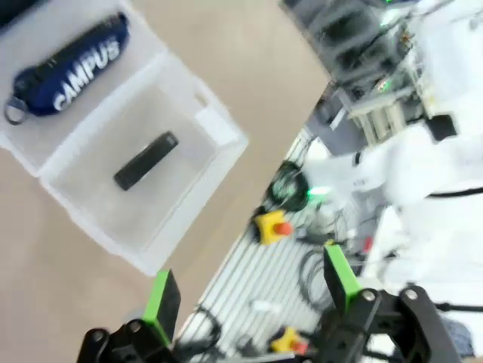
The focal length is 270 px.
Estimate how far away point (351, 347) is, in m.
0.07
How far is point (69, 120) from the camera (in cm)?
37.1
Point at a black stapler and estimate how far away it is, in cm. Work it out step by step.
Pixel: (145, 161)
Edge pixels: (118, 185), (174, 135)
Size in pixels = √((174 − 118)² + (185 − 135)²) = 75 px
Actual size ≈ 12.3 cm
Distance from the camera = focal length × actual size / size in pixels = 270 × 12.3 / 75 = 44.3 cm
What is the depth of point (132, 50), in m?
0.43
